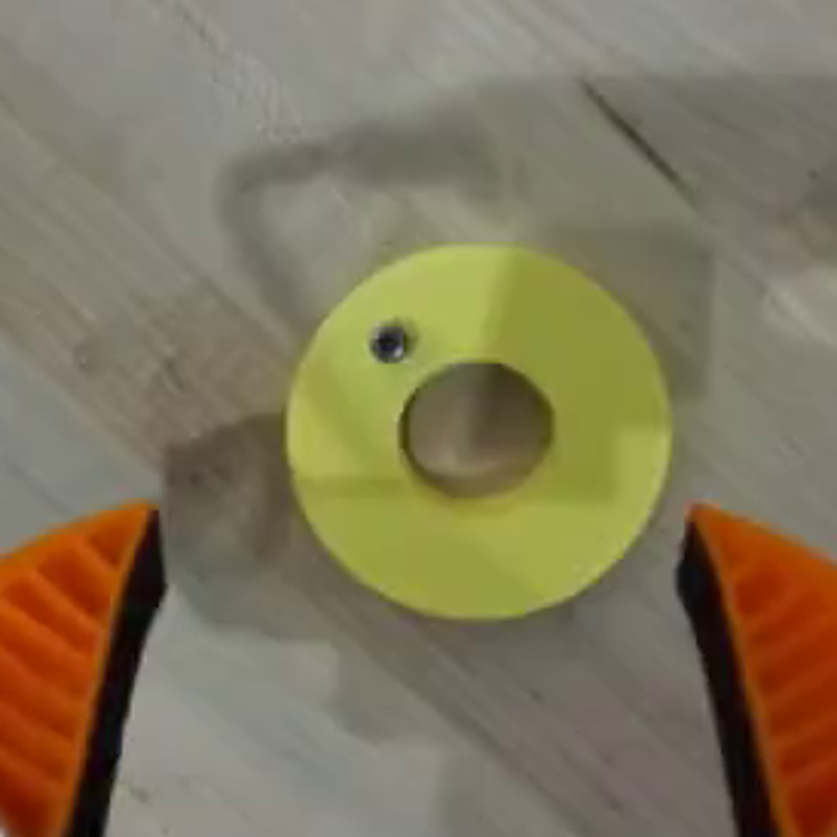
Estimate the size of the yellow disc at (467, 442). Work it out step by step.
Real span: about 8.9 cm
Endpoints: (345, 565), (613, 297)
Span in the image = sqrt((613 - 345)^2 + (565 - 297)^2) = 379 px
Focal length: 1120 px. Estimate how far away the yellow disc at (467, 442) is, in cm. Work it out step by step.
Depth = focal length * real span / span in the image = 1120 * 8.9 / 379 = 26.3 cm
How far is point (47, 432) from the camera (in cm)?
28.3
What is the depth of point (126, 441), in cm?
28.2
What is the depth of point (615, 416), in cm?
25.5
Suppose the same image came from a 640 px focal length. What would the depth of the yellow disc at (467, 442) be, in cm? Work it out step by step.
Depth = focal length * real span / span in the image = 640 * 8.9 / 379 = 15.0 cm
